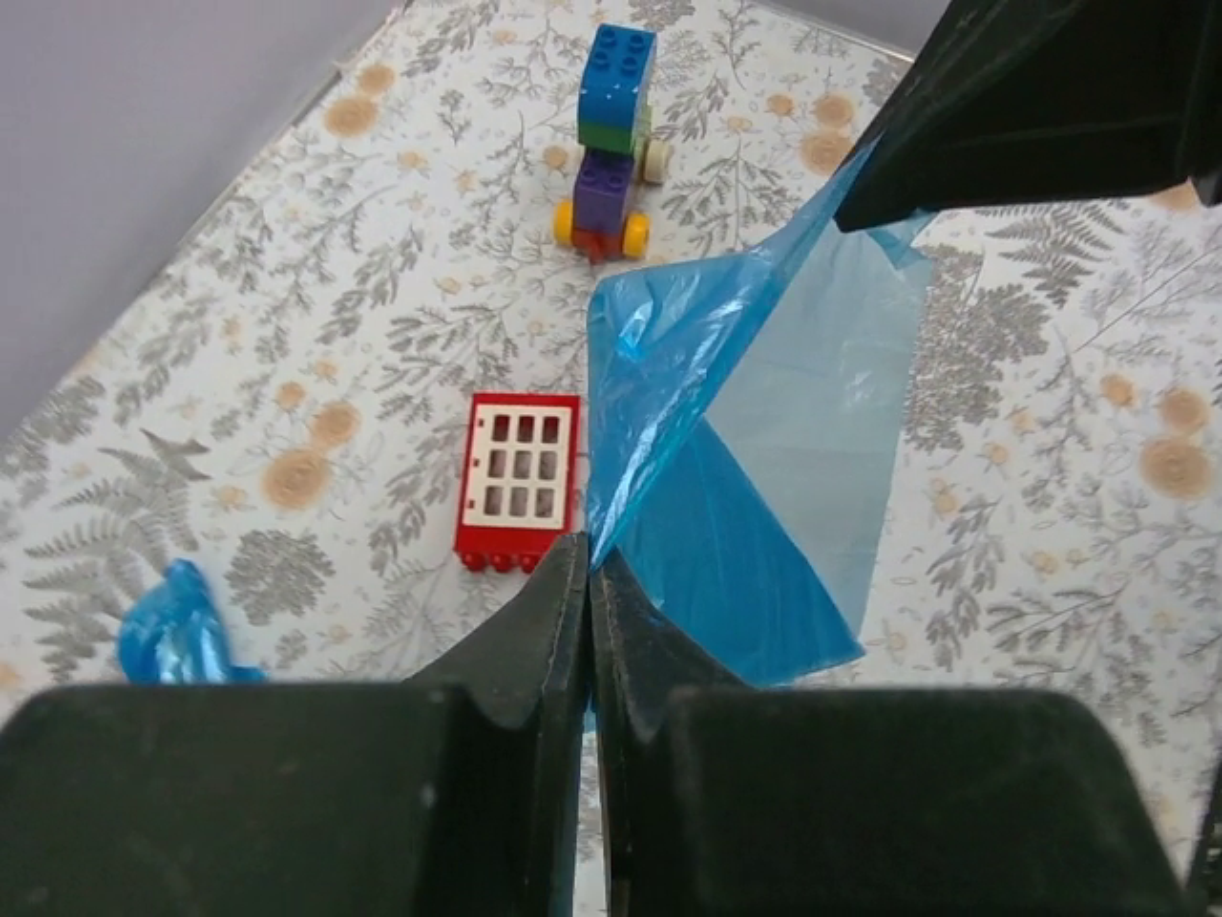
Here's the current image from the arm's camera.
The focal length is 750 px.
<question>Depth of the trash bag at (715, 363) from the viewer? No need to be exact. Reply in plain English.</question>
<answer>The camera is separated from the trash bag at (715, 363) by 0.16 m.</answer>
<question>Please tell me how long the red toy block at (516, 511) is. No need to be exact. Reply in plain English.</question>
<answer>The longest measurement of the red toy block at (516, 511) is around 0.10 m.</answer>
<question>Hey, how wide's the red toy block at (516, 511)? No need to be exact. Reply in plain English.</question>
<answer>The width of the red toy block at (516, 511) is 0.06 m.</answer>
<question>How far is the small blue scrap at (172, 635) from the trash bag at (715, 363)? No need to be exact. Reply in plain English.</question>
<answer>Measured point to point, the small blue scrap at (172, 635) and the trash bag at (715, 363) are 0.37 m apart.</answer>
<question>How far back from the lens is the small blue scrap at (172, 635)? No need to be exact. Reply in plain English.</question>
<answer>The z-distance from the camera to the small blue scrap at (172, 635) is 0.40 m.</answer>
